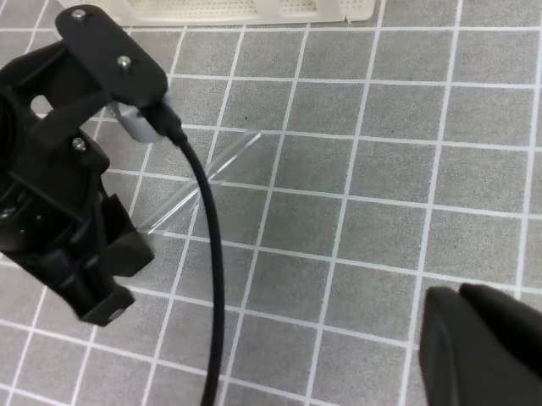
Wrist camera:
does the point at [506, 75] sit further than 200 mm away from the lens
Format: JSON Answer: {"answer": true}
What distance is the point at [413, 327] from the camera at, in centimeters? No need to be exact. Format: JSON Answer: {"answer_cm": 27}
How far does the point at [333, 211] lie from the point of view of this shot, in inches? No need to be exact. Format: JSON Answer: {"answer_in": 12}
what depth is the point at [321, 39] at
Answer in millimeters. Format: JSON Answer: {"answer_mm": 340}
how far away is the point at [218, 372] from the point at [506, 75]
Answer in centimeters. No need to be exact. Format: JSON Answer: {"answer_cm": 23}
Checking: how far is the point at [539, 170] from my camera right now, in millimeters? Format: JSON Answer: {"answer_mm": 274}
